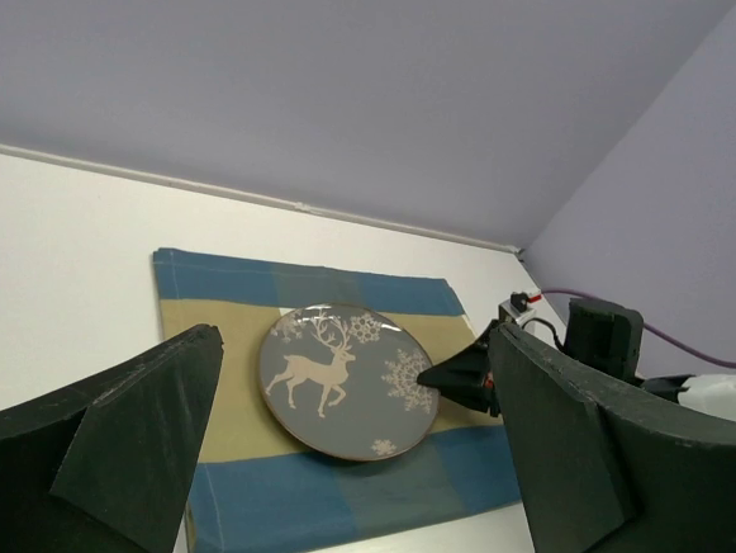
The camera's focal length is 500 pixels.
For this image, determine the depth of the spot at (x=0, y=64). Answer in m. 0.569 m
How far is it from the spot at (x=103, y=122) over to the spot at (x=61, y=501) in m? 0.691 m
depth from camera for the spot at (x=61, y=501)
Answer in m. 0.075 m
Depth reading at the spot at (x=118, y=450) in m? 0.091 m
Which is nearer in depth, the spot at (x=436, y=214) or the spot at (x=103, y=122)? The spot at (x=103, y=122)
nearer the camera? the spot at (x=594, y=137) or the spot at (x=341, y=19) The spot at (x=341, y=19)
What's the as-the-crow-flies distance from the spot at (x=118, y=450) to the spot at (x=341, y=19) in m? 0.666 m
